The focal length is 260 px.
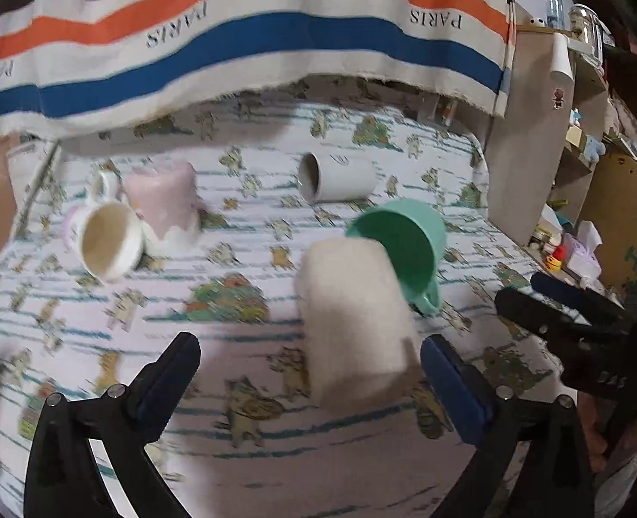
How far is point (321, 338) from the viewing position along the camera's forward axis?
0.469 ft

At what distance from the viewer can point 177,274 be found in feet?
0.78

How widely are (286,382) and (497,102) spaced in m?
0.63

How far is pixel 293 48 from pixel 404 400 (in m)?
0.41

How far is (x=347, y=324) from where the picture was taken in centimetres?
14.0

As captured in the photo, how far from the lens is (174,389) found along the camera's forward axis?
7.4cm

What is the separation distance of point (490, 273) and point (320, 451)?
0.33 meters

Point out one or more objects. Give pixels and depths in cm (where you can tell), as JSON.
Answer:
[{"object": "cream mug", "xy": [104, 238], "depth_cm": 21.5}, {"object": "green mug", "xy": [408, 243]}, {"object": "white cup", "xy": [336, 178], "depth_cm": 37.7}, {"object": "beige cup", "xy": [353, 320], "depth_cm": 14.0}, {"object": "pink cup", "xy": [164, 204], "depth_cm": 22.7}, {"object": "striped cloth", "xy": [241, 46], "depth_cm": 24.1}]

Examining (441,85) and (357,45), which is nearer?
(357,45)

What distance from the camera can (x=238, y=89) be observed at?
279mm

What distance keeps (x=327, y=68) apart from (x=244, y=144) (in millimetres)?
191

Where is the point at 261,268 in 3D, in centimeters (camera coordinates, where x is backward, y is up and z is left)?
(-26.7, -1.0, 5.8)

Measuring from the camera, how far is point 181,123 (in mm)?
358

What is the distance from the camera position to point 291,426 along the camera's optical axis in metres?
0.14

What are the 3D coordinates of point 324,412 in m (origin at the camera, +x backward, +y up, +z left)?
(-0.155, -0.103, -0.005)

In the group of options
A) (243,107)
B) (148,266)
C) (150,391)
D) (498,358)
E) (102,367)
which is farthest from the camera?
(243,107)

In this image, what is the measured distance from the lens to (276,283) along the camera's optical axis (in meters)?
0.25

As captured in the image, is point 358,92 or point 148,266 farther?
point 358,92
